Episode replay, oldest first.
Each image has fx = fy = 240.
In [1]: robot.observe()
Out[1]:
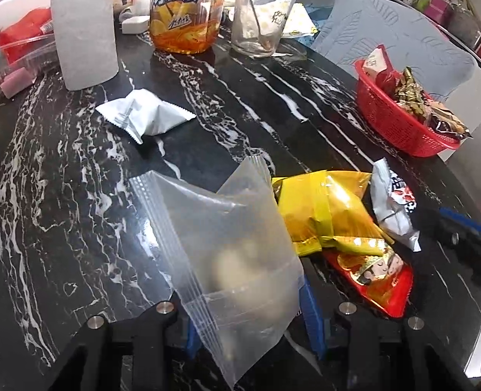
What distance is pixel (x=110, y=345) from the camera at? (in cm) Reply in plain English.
Pixel (x=110, y=345) is at a depth of 6.1 centimetres.
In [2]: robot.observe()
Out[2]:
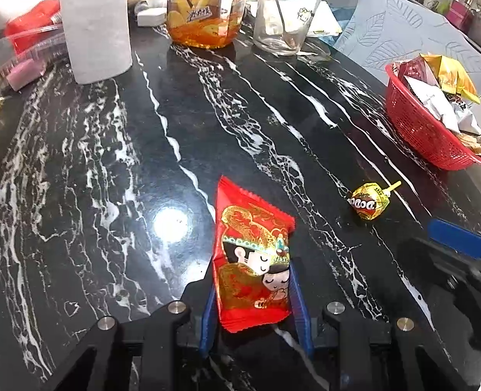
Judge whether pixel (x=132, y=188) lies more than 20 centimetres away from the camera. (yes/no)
No.
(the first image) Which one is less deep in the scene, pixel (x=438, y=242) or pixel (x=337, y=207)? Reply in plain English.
Between pixel (x=438, y=242) and pixel (x=337, y=207), the one more in the foreground is pixel (x=337, y=207).
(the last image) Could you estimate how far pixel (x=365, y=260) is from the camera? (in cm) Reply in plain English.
Measured from the camera, pixel (x=365, y=260) is 14.0 centimetres away.
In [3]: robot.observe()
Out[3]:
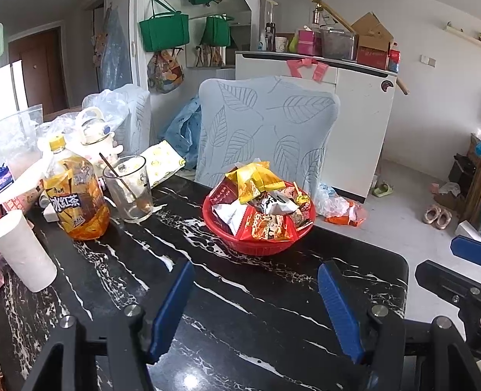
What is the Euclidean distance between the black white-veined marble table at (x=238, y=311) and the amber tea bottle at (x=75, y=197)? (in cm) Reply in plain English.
The direct distance between the black white-veined marble table at (x=238, y=311) and the amber tea bottle at (x=75, y=197) works out to 31.4 centimetres.
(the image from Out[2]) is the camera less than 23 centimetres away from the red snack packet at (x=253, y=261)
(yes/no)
Yes.
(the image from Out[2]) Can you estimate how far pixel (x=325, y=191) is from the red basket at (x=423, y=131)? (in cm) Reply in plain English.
The Euclidean distance from the red basket at (x=423, y=131) to pixel (x=325, y=191) measures 14.2 centimetres.
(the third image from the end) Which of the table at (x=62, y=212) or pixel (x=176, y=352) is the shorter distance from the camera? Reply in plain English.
For the table at (x=62, y=212) versus pixel (x=176, y=352), closer to the camera is pixel (x=176, y=352).
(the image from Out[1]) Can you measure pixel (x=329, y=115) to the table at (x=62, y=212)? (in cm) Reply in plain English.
As the crow flies, pixel (x=329, y=115) to the table at (x=62, y=212) is 28.3 centimetres.
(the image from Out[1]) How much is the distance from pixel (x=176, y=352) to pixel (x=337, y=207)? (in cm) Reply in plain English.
The distance of pixel (x=176, y=352) from pixel (x=337, y=207) is about 11.0 centimetres.
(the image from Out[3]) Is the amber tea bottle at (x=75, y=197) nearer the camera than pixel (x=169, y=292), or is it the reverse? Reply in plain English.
From the camera's viewpoint, the closer of the amber tea bottle at (x=75, y=197) and pixel (x=169, y=292) is pixel (x=169, y=292).
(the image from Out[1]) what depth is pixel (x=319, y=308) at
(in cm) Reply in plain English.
The camera sees pixel (x=319, y=308) at a depth of 8.0 centimetres.
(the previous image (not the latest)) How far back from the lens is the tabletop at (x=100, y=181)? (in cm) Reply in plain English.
Measured from the camera, the tabletop at (x=100, y=181) is 14.6 centimetres away.
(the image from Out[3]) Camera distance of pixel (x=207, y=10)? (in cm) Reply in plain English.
Pixel (x=207, y=10) sits 193.0 centimetres from the camera.
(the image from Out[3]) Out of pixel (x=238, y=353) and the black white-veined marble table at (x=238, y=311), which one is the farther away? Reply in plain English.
Of pixel (x=238, y=353) and the black white-veined marble table at (x=238, y=311), the camera is farther from the black white-veined marble table at (x=238, y=311).
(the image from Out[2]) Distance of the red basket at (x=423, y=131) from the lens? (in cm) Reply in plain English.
The estimated depth of the red basket at (x=423, y=131) from the camera is 18.5 centimetres.
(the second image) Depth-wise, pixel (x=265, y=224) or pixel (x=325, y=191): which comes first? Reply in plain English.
Weighing pixel (x=265, y=224) against pixel (x=325, y=191) for camera distance, the nearer is pixel (x=265, y=224).
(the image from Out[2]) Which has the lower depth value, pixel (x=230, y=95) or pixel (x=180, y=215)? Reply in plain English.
Of pixel (x=230, y=95) and pixel (x=180, y=215), nearest the camera position is pixel (x=180, y=215).
